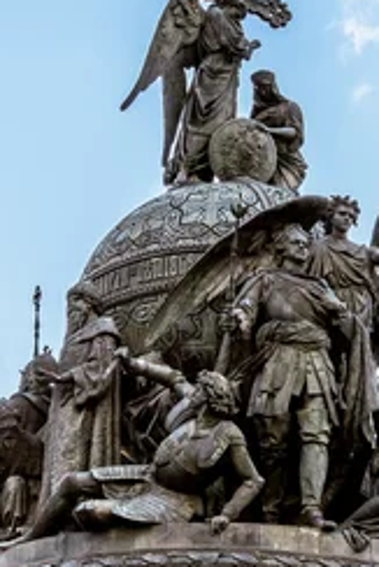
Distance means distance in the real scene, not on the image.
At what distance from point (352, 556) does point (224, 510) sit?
3.07 feet

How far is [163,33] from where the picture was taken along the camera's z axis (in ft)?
53.4

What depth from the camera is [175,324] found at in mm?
12791

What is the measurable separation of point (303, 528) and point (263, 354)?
1391mm

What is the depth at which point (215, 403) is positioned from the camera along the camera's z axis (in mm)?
10877

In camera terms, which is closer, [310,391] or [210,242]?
[310,391]

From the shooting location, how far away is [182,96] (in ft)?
53.4

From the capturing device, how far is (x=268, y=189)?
1469 centimetres

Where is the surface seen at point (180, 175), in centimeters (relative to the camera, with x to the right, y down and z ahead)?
(-9, -109, 1577)

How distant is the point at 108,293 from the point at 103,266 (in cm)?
42

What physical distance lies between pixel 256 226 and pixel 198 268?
626 millimetres

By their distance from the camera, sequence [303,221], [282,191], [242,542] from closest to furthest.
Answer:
[242,542], [303,221], [282,191]

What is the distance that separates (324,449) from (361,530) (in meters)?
0.64

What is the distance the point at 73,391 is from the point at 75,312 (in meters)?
1.32

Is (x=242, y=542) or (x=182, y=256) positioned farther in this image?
(x=182, y=256)

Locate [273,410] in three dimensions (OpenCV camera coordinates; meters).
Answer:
(0.59, 0.90, 11.02)

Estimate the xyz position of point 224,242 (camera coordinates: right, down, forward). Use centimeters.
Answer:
(28, -33, 1249)

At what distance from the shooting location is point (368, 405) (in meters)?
11.5

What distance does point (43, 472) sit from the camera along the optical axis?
1258 centimetres

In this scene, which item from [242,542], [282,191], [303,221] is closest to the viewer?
[242,542]

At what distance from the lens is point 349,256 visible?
1258 cm

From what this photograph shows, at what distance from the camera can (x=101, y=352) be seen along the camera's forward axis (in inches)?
481

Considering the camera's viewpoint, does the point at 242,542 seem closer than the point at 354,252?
Yes
